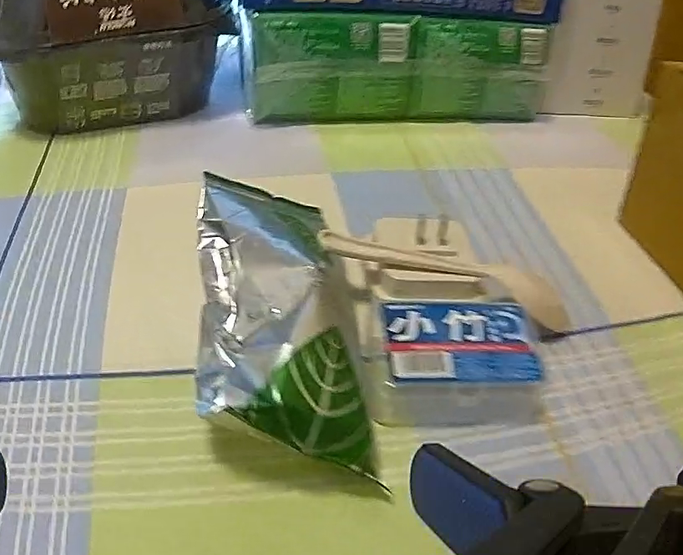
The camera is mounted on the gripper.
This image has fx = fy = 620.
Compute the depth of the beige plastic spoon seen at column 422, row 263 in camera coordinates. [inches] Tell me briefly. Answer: About 12.8in.
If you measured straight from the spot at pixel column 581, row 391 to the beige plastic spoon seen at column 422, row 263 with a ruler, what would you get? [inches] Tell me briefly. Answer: It comes to 4.3in.
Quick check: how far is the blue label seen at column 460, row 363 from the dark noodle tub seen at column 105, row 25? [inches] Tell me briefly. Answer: It's about 13.2in.
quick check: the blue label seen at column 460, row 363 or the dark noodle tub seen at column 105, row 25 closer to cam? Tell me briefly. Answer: The blue label is closer to the camera.
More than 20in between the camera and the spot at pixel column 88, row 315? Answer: No.
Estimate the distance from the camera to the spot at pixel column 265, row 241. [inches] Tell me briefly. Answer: Close to 12.2in.
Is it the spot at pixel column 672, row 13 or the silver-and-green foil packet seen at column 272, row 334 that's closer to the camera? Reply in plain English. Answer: The silver-and-green foil packet seen at column 272, row 334, I think.
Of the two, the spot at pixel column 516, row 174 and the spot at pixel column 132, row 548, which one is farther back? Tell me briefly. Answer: The spot at pixel column 516, row 174 is further.
